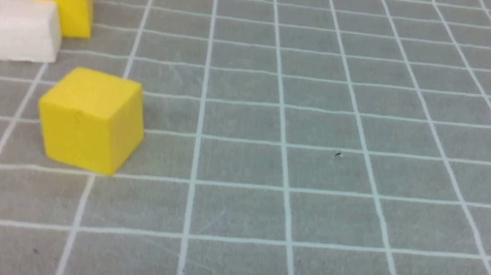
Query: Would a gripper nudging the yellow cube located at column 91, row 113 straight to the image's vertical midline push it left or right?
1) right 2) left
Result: 1) right
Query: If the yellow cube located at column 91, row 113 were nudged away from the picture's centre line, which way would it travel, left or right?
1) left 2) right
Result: 1) left
